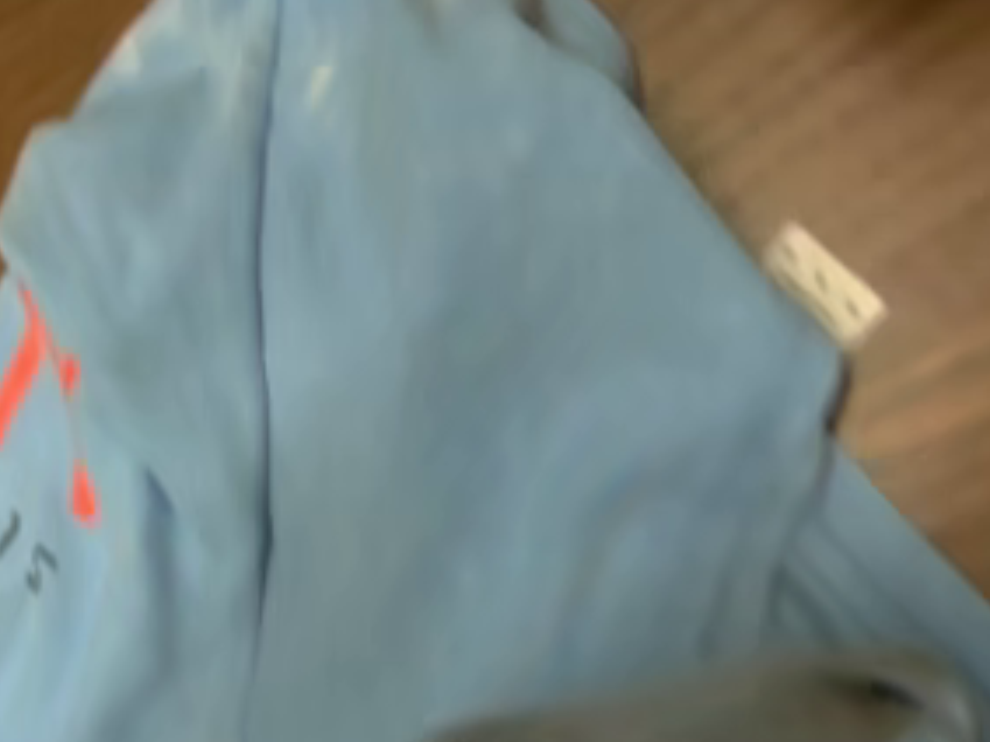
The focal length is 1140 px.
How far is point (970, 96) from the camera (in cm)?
22.3
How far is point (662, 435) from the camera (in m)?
0.219
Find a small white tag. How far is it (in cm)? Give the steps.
Position in the image: (809, 267)
Endpoints: (775, 241), (872, 332)
Apparent size = √((872 - 775)² + (332 - 241)²) = 133 px
True size ≈ 2.7 cm
Distance = focal length × true size / apparent size = 1140 × 2.7 / 133 = 23.1 cm
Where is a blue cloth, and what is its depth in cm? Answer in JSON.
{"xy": [404, 484], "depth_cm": 23.8}
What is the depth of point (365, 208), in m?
0.240
